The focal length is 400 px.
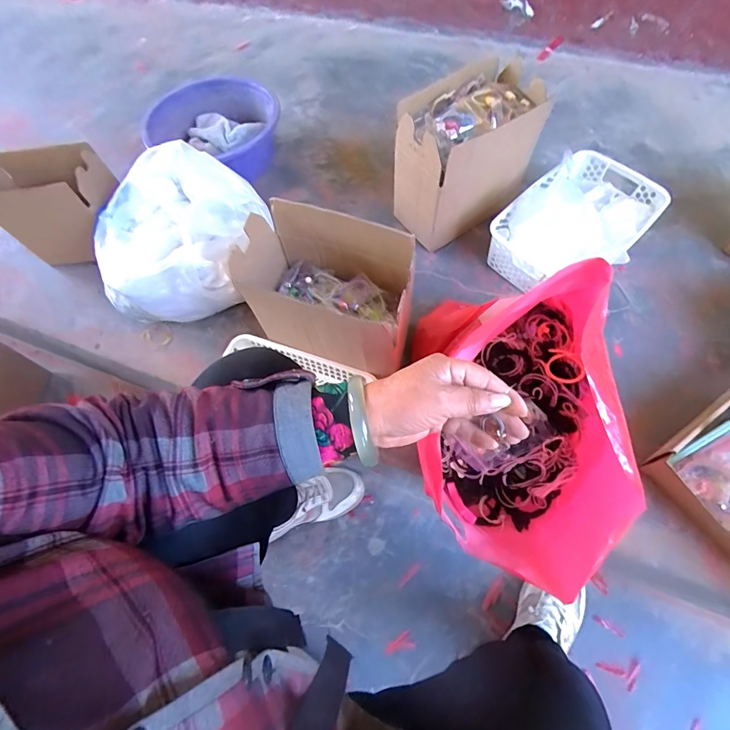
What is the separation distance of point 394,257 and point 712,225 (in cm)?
69.0

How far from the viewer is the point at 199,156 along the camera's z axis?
2.289 ft

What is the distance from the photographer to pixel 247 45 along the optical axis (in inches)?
46.83

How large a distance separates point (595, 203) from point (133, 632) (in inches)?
36.13

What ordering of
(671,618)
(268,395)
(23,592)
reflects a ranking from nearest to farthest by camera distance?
(23,592) → (268,395) → (671,618)

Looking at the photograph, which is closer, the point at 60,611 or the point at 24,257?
the point at 60,611

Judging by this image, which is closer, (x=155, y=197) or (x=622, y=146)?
(x=155, y=197)

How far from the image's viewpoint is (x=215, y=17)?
1.319m

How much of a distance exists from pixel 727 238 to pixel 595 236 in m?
0.292

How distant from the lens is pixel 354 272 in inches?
25.21

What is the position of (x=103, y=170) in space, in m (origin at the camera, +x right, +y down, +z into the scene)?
(-0.493, -0.368, 0.747)

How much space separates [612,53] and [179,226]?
114.0 cm

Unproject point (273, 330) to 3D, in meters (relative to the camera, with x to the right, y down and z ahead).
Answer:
(-0.138, -0.051, 0.599)

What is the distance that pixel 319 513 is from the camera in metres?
0.730

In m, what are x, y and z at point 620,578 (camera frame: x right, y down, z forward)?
(0.438, 0.365, 0.679)

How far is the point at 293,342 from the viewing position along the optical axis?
616 millimetres

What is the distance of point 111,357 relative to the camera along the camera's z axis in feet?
2.509

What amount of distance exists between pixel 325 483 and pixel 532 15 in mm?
1248

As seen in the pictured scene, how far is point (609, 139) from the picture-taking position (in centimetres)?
88.9

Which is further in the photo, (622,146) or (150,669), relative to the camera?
(622,146)

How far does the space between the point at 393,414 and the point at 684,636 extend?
0.747m

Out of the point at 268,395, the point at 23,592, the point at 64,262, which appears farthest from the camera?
the point at 64,262

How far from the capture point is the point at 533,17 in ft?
3.297
